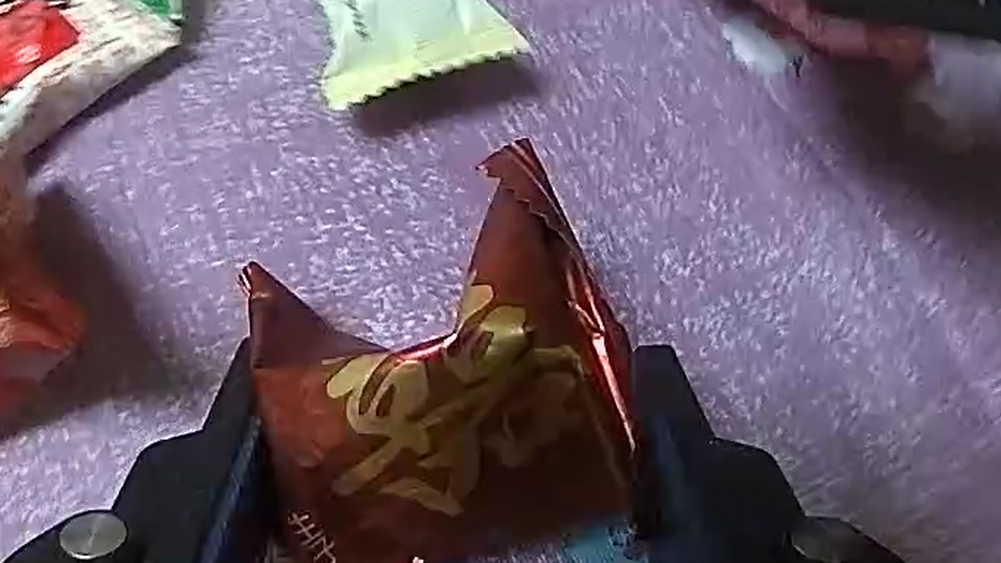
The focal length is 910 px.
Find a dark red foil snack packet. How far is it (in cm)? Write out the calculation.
Location: (484, 437)
Edges: (267, 431), (610, 312)
Apparent size = √((610 − 267)² + (431 − 312)²) = 363 px
True size ≈ 4.1 cm
Distance = focal length × true size ÷ apparent size = 910 × 4.1 ÷ 363 = 10.3 cm
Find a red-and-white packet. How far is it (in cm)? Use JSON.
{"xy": [61, 33], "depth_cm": 14.9}
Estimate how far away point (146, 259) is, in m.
0.14
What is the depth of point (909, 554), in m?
0.12
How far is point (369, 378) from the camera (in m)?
0.09
